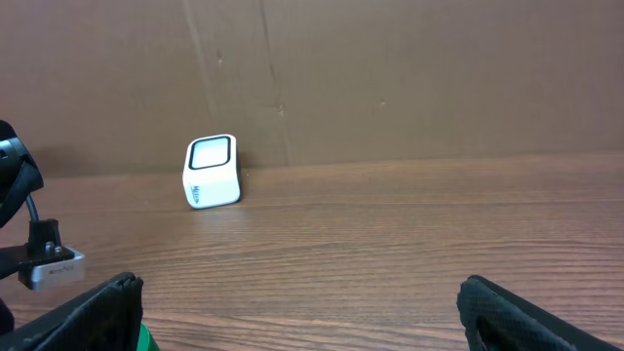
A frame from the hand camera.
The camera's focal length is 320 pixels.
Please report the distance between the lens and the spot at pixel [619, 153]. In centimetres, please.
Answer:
52.8 centimetres
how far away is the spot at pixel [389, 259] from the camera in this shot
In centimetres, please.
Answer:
36.8 centimetres
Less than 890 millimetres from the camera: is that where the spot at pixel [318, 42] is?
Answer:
yep
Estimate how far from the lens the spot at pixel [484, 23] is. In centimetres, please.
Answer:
49.2 centimetres
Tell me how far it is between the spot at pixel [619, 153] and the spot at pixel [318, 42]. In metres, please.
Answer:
0.543 metres
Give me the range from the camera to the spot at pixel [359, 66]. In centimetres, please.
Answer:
55.3 centimetres
